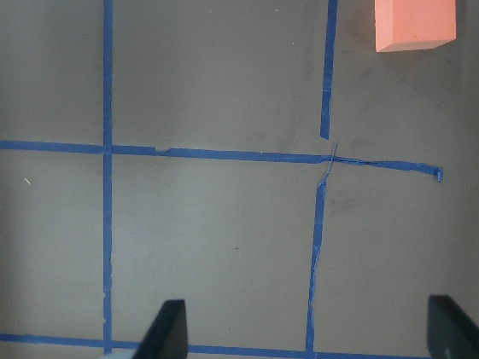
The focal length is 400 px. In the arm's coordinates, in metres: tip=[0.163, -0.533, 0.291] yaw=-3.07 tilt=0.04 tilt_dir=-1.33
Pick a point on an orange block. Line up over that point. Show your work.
Orange block: at (414, 4)
Going straight down, the gripper lands at: (289, 198)
Error right in the picture ≈ 0.118 m
Error up in the picture ≈ 0.191 m
Picture right, in the arm's axes = (cos(yaw), sin(yaw)) = (cos(-3.07), sin(-3.07)) = (-0.997, -0.072)
Picture up, in the arm's axes = (-sin(yaw), cos(yaw)) = (0.072, -0.997)
Move = error right × picture right + error up × picture up = 0.118 × (-0.997, -0.072) + 0.191 × (0.072, -0.997) = (-0.104, -0.199) m
Goal = tip + move = (0.163, -0.533) + (-0.104, -0.199) = (0.059, -0.732) m
Length of the move = √((-0.104)² + (-0.199)²) = 0.225 m
Lined up before the move (within 0.02 m)? 0.225 ≥ 0.02, so no
